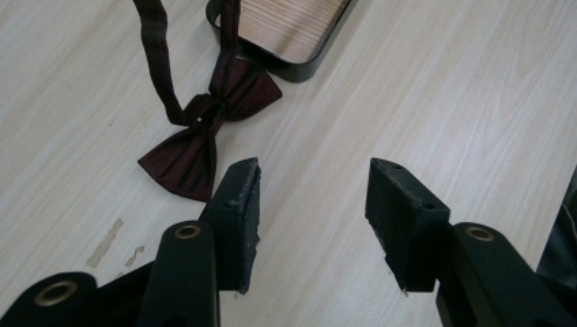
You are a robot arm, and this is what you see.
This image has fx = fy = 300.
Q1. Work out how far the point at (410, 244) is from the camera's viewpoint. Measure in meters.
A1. 0.074 meters

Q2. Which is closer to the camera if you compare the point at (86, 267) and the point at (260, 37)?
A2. the point at (86, 267)

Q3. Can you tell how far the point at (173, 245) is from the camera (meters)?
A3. 0.065 meters

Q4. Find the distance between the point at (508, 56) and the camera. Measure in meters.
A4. 0.262 meters

